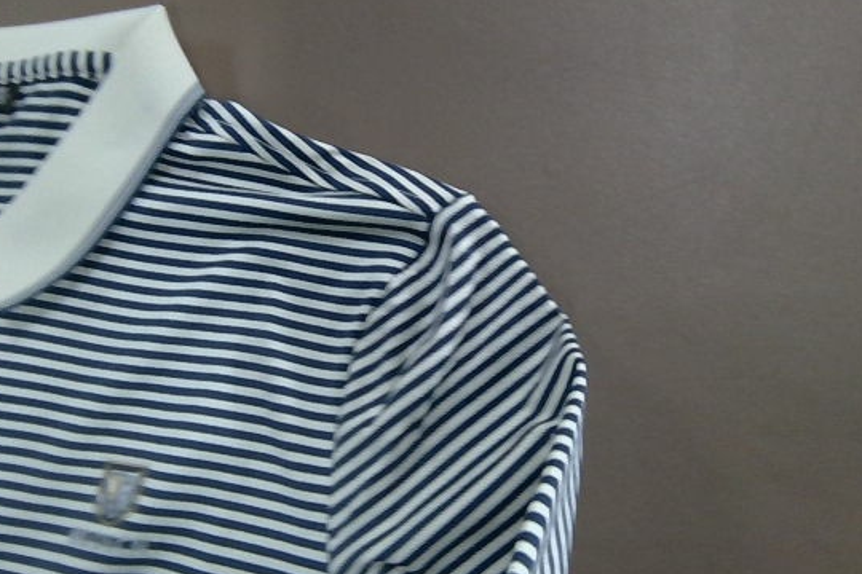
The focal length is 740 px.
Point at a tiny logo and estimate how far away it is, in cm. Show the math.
Location: (122, 480)
Opposite edges: (110, 523), (127, 465)
Apparent span = √((127 − 110)² + (523 − 465)²) = 60 px
Physical span ≈ 2.0 cm
Depth = focal length × physical span ÷ apparent span = 740 × 2.0 ÷ 60 = 24.7 cm
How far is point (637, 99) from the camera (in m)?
0.269
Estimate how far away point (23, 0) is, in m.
0.328
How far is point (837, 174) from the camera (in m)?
0.251
